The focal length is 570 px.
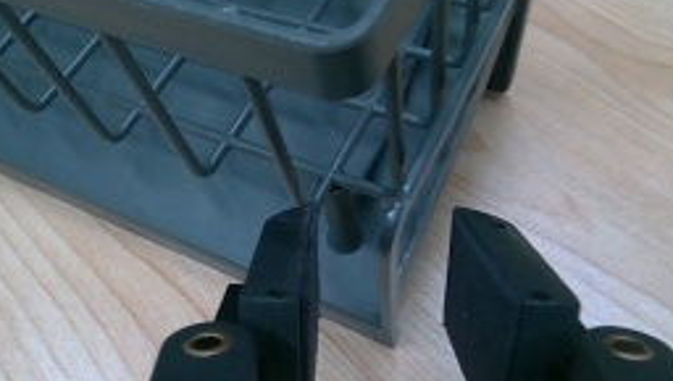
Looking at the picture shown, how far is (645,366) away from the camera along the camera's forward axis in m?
0.06

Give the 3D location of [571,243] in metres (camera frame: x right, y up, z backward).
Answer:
(0.066, -0.015, -0.158)

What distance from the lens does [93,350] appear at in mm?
160

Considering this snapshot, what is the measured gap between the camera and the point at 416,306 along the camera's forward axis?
15.4 centimetres

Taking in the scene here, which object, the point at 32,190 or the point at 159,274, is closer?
the point at 159,274

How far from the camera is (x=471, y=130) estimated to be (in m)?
0.18

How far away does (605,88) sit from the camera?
185 mm

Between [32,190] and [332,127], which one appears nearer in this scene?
[332,127]

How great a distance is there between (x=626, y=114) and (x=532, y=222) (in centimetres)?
4.9

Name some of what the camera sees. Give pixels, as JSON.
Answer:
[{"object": "corner post", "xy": [393, 266]}]

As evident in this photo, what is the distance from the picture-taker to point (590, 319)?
0.15m

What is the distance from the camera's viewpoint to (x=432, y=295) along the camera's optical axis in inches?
6.13

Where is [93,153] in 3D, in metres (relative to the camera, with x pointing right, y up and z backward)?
(-0.073, 0.011, -0.173)

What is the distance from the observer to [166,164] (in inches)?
6.36

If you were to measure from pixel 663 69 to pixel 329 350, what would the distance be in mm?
139

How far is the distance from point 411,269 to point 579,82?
85 mm

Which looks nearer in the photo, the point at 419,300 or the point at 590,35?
the point at 419,300
